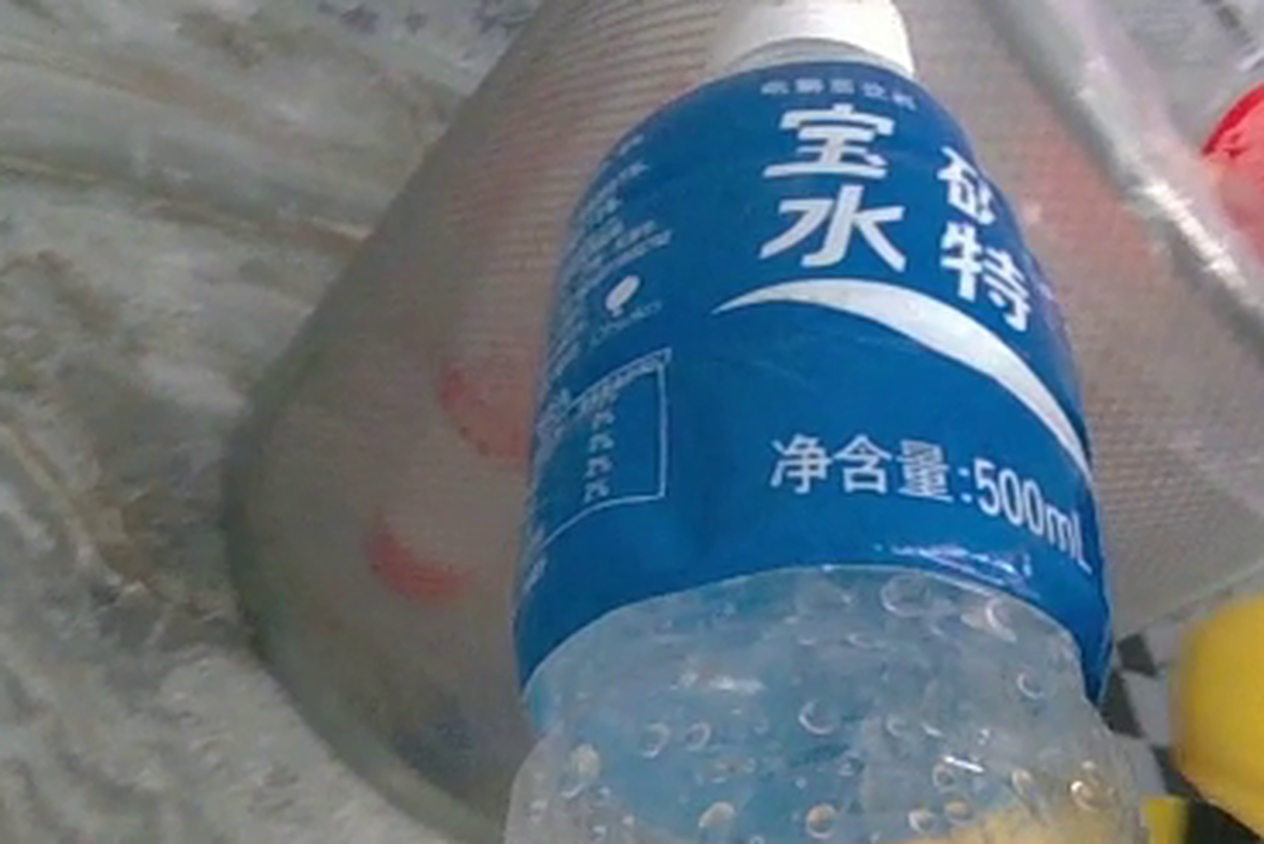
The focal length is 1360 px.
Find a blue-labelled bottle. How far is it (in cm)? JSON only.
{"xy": [828, 821], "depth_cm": 9.1}
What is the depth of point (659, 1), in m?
0.267
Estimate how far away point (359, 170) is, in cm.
52.4
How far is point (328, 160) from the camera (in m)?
0.514
